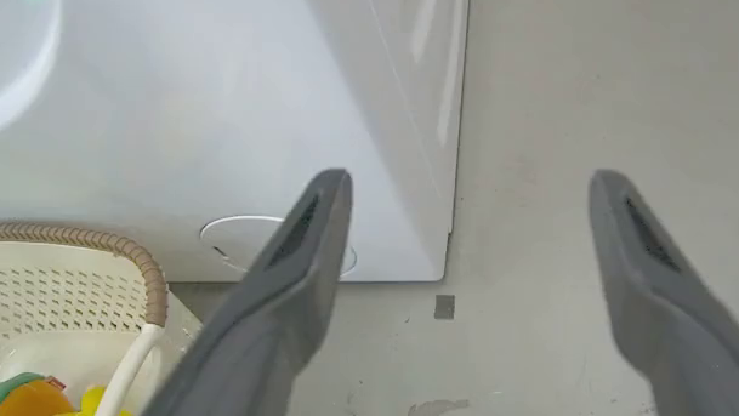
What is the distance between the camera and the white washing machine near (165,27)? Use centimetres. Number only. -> 29.9
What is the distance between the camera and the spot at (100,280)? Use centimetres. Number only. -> 48.9
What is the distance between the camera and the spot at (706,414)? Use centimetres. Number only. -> 6.8
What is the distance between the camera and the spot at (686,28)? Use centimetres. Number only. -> 57.0
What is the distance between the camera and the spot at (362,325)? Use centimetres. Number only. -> 52.6
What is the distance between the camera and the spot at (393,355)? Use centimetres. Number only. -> 50.2
